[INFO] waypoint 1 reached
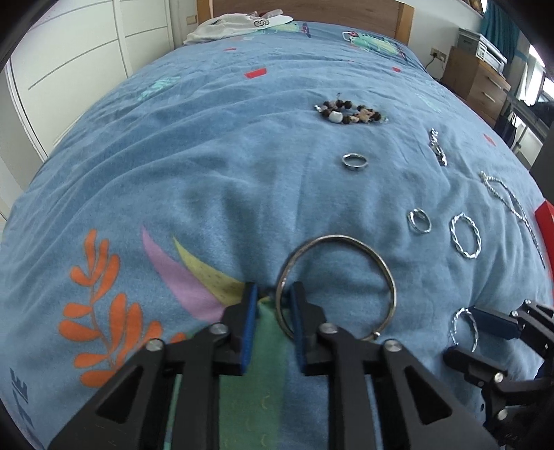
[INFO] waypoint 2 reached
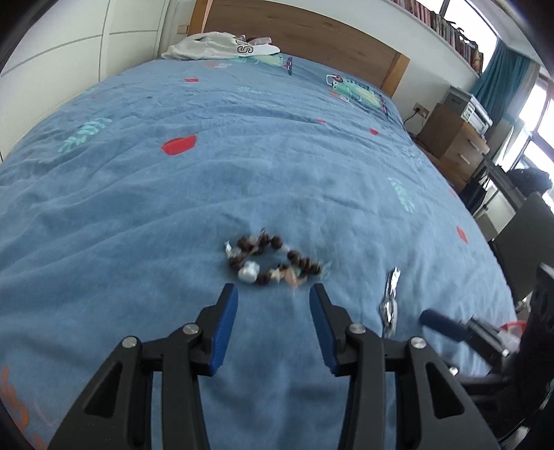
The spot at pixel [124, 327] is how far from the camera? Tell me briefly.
0.097 m, roughly.
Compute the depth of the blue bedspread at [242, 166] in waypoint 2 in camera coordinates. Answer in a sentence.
The blue bedspread at [242, 166] in waypoint 2 sits about 0.215 m away.
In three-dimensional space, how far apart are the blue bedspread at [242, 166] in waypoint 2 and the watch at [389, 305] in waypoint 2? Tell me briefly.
Straight line: 0.199 m.
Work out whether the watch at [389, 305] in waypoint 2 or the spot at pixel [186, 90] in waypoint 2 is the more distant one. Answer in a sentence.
It would be the spot at pixel [186, 90] in waypoint 2.
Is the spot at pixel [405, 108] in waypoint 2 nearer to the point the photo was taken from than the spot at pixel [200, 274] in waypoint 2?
No.
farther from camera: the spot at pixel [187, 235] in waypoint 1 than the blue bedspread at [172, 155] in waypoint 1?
No.
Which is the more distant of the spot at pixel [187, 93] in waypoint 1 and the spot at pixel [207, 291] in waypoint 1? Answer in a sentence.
The spot at pixel [187, 93] in waypoint 1 is the more distant one.
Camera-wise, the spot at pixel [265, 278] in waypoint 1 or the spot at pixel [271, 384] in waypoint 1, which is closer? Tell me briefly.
Closer: the spot at pixel [271, 384] in waypoint 1
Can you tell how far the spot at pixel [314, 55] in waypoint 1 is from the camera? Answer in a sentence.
The depth is 0.373 m.
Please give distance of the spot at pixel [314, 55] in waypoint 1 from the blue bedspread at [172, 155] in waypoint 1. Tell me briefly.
Around 0.467 m.
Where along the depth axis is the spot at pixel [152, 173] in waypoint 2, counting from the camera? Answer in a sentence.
That's 0.172 m.
